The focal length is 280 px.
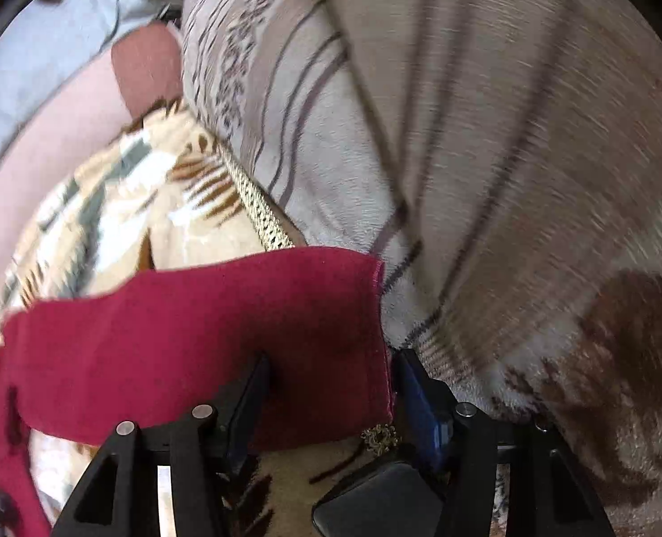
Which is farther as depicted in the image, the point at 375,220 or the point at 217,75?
the point at 217,75

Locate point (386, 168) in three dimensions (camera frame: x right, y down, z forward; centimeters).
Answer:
(2.0, -3.5, 9.2)

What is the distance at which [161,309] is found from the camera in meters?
0.131

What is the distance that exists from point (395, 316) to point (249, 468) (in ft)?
0.323

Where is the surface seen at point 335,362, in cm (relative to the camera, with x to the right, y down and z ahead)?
(0.2, 3.8, 10.9)

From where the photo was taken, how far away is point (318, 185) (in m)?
0.128

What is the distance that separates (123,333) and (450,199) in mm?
174

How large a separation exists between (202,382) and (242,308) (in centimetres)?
4.1

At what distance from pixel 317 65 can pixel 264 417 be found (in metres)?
0.159

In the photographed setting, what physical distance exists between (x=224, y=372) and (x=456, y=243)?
10.8cm

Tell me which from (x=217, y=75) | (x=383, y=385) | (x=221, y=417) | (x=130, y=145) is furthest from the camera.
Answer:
(x=130, y=145)

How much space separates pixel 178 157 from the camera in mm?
224

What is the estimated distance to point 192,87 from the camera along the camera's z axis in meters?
0.230

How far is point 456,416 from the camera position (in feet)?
0.219

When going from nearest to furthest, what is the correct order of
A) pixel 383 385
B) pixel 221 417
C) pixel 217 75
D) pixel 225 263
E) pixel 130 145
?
pixel 221 417, pixel 383 385, pixel 225 263, pixel 217 75, pixel 130 145

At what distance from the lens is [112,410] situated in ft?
0.338

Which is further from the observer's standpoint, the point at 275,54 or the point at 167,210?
the point at 167,210

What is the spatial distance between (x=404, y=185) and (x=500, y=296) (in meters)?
0.046

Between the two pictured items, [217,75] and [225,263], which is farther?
[217,75]

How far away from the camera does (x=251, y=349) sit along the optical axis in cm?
11.4

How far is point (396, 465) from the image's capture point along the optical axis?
0.223ft

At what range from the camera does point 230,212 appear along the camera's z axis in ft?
0.588

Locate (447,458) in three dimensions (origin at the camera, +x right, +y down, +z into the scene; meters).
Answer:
(0.033, 0.052, 0.059)
